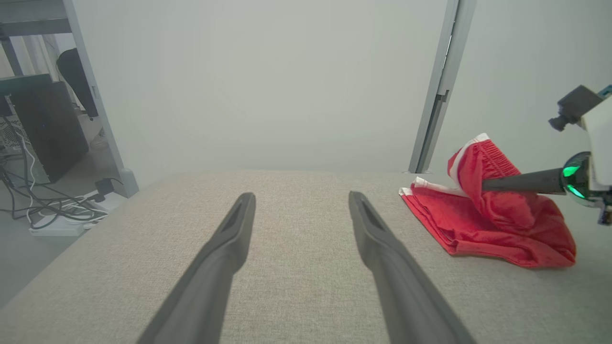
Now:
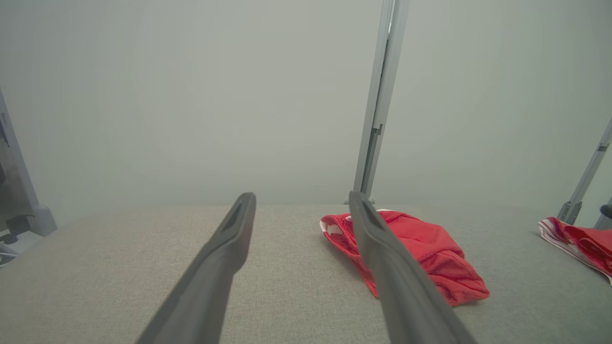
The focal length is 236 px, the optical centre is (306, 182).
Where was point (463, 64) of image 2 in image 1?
[549, 19]
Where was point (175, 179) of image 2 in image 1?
[238, 147]
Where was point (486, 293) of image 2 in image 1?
[572, 261]
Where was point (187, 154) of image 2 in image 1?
[249, 122]
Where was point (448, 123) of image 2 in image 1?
[526, 88]
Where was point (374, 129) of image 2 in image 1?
[438, 95]
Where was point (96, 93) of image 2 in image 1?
[171, 66]
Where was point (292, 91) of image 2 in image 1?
[352, 57]
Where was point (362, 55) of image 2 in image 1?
[430, 12]
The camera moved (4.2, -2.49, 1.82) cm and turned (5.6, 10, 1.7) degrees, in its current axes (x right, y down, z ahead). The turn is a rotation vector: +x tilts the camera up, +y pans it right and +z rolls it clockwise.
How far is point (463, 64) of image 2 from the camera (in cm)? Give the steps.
In image 1: (549, 19)
Lens distortion: too large to triangulate
Depth by eye ~ 71.5 cm
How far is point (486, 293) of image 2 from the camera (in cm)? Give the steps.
In image 1: (572, 261)
Lens distortion: too large to triangulate
Depth by eye ~ 26.6 cm
